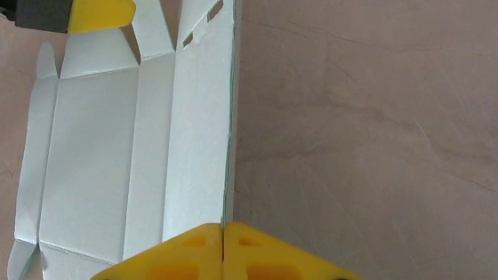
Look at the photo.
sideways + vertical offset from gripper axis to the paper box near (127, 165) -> Left 6.8 cm, down 7.6 cm
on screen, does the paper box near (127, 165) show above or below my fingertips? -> Above
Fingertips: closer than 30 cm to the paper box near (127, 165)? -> Yep
